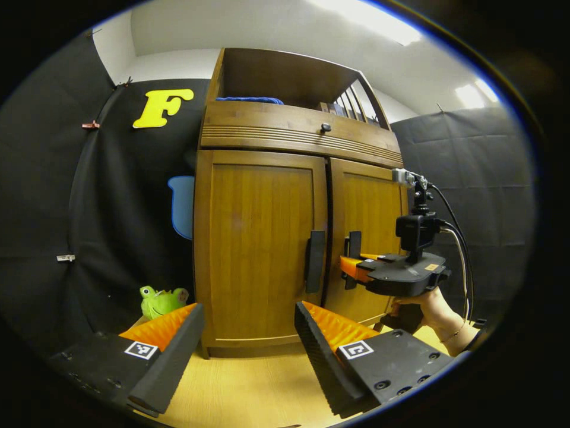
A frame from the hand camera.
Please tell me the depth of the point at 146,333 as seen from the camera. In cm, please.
7.0 cm
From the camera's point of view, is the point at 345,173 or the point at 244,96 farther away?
the point at 244,96
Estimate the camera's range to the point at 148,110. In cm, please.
63.7 cm
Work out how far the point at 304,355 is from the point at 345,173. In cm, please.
61.8 cm
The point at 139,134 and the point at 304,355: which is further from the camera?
the point at 139,134
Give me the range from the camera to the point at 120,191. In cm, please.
58.0 cm
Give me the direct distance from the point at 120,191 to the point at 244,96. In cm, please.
80.3 cm
